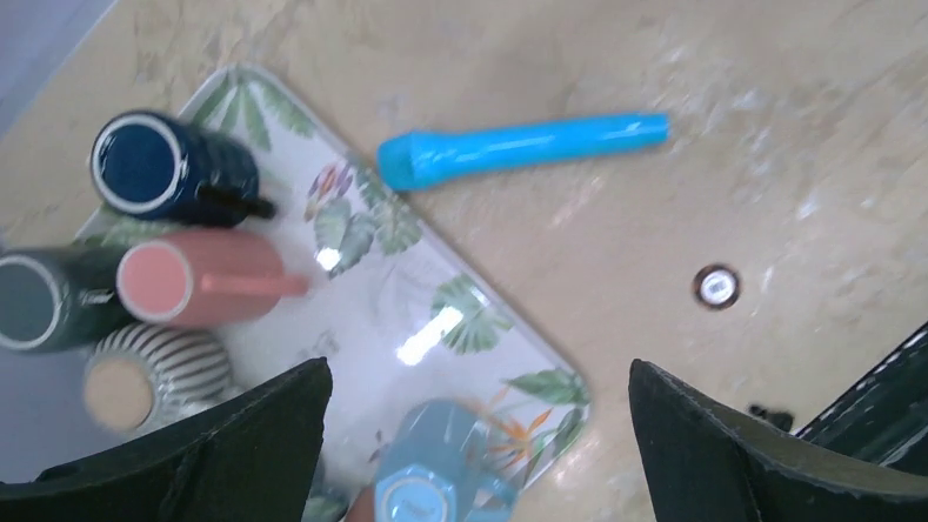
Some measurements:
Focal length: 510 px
### Once the photo is flipped left to right, which side of the frame holds the orange mug at (202,276), right or left? Return JSON.
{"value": "right"}

### Which appears later when sweeping across the photo from right to left, the light-blue mug at (434,475) or the dark green mug at (64,310)? Return JSON.
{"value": "the dark green mug"}

### If a robot used the light-blue mug at (434,475)'s position as its estimate of where the orange mug at (202,276) is, which way would that estimate be off in the image, right or left? Return JSON.
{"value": "right"}

### To approach the dark green mug at (64,310) from its side facing away from the gripper, should you come in from the right or left, in the camera's view? Return JSON.
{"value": "left"}

### Which is nearer to bumping into the bottom border of the picture: the light-blue mug at (434,475) or the dark green mug at (64,310)? Return JSON.
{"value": "the light-blue mug"}

